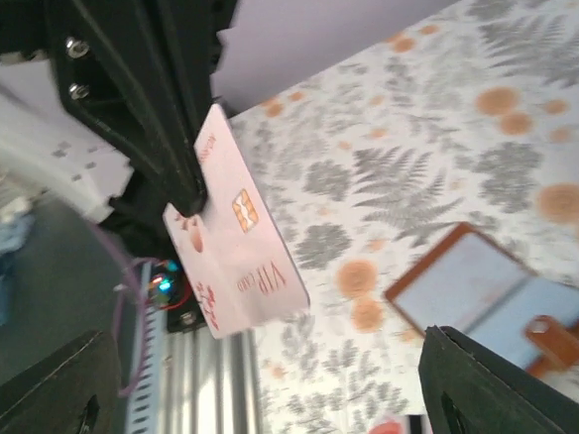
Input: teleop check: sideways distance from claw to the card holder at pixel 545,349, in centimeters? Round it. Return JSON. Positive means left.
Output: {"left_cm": -17}
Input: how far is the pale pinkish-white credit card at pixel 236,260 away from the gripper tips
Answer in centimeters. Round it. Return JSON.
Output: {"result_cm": 3}
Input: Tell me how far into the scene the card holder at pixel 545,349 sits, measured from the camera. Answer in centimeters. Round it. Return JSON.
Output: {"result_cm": 27}
